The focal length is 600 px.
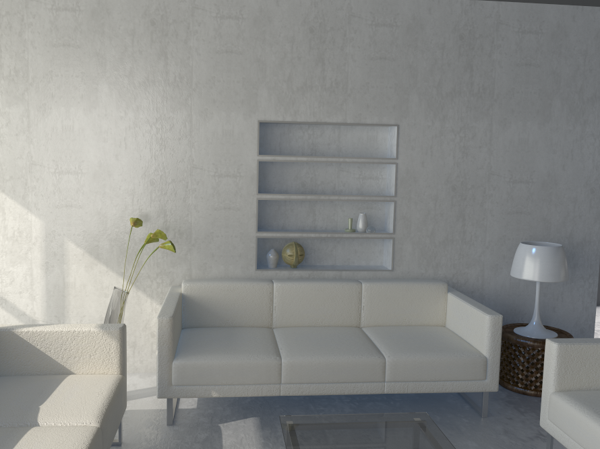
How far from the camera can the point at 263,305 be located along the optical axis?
3.74 metres

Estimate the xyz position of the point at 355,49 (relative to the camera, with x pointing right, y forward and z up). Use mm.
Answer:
(361, 3891, 1139)

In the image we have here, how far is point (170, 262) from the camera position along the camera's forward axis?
12.7 feet

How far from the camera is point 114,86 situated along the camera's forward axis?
147 inches

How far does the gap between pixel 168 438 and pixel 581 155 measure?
3.24 meters

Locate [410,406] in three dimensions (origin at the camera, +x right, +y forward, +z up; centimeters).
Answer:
(64, 351, -107)

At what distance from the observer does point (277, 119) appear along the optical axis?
3.87 m

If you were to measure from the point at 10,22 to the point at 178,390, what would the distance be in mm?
2435

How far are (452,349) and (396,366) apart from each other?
0.36 m

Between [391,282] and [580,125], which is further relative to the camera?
[580,125]

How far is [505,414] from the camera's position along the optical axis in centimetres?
343

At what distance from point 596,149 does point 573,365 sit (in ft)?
6.42

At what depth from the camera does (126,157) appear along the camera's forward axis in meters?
3.78

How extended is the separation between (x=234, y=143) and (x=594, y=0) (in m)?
2.51

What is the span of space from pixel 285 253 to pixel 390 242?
2.37 ft

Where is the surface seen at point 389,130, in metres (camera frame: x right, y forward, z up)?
(0.62, 4.17, 0.65)

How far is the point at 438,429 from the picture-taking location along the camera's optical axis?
2769mm

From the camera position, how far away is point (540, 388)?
3.71 metres

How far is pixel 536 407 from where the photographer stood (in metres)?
3.55

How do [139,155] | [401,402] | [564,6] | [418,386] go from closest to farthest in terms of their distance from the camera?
1. [418,386]
2. [401,402]
3. [139,155]
4. [564,6]

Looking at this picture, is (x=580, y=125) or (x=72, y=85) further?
(x=580, y=125)

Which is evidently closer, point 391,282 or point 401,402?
point 401,402

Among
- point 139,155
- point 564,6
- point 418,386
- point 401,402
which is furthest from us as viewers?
point 564,6
